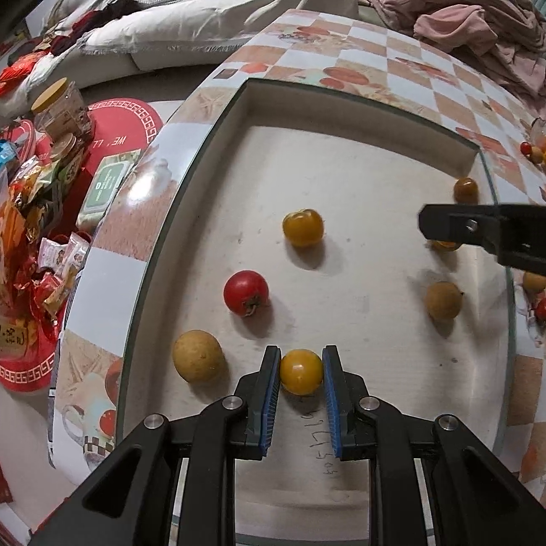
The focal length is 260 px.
Prompt: Camera's view: is rightward or leftward the way to push the tan longan so it ends up touching the darker fruit at column 465, row 190?
Response: Rightward.

Prompt: Suppose a robot labels objects in order along a horizontal pass, and the yellow tomato at column 302, row 372 gets a later label than the tan longan. Did it start at the right or left?
Response: Left.

Prompt: Moving straight at a fixed speed, which of the darker fruit at column 465, row 190 or the tan longan would take the camera more seconds to touch?
Response: The darker fruit.

Prompt: Putting the darker fruit at column 465, row 190 and the red tomato at column 245, row 291 in a lunchbox without changing their sideways order in the image, on which side does the red tomato at column 245, row 291 end up: right or left?
Response: Left.

Prompt: Under the rule 'ignore the tan longan unless it is the nearer of it and the darker fruit at column 465, row 190 to the lens', is the tan longan ignored?
Response: No.

